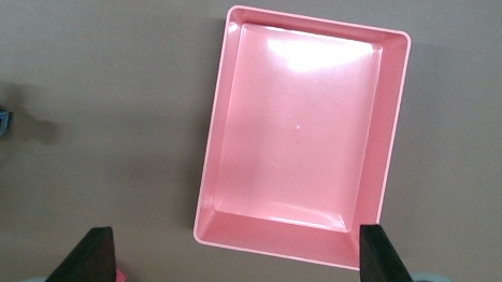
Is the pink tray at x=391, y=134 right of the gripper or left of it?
Right
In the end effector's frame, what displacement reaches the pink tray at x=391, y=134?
18.1 centimeters to the right; 5.4 centimeters down; 37.4 centimeters forward
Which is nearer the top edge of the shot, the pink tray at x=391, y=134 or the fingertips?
The pink tray at x=391, y=134
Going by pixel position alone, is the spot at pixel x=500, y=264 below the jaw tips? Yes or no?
Yes
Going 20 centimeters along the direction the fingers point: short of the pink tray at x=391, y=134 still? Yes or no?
Yes
